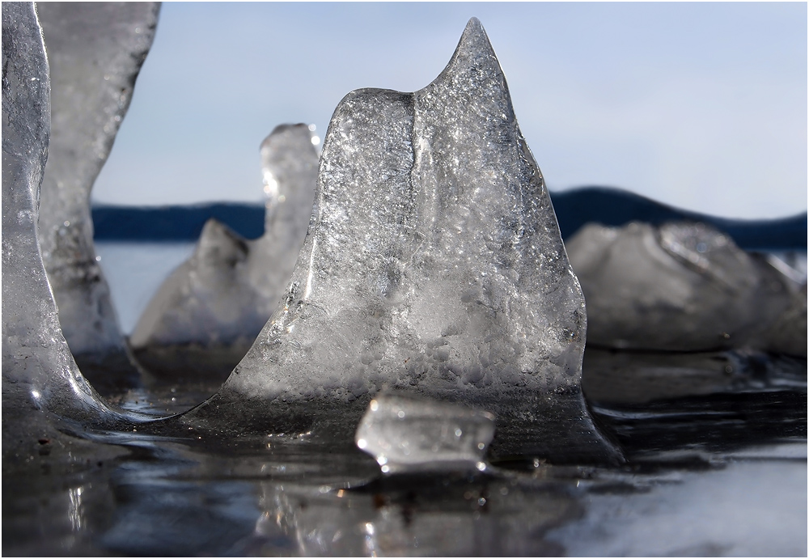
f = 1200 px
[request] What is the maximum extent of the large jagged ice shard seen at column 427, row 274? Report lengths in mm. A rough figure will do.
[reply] About 180 mm, I think.
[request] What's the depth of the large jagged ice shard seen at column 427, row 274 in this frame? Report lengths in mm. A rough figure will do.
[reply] Roughly 491 mm.
